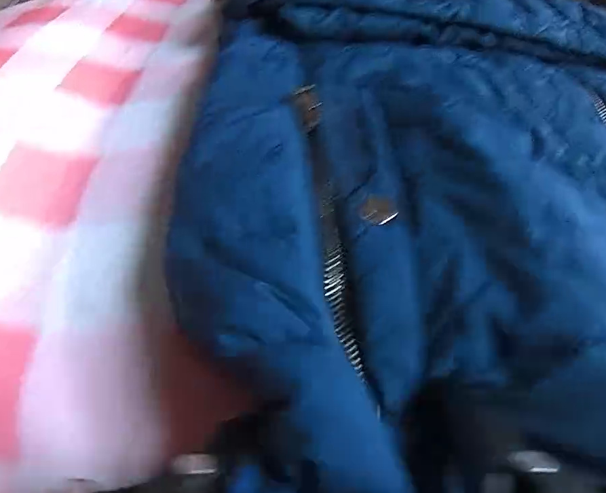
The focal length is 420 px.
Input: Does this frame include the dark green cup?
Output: no
Input: Where in the image do you see a blue puffer jacket, and how far from the camera (in millimetres)?
Output: 502,242, 153 mm
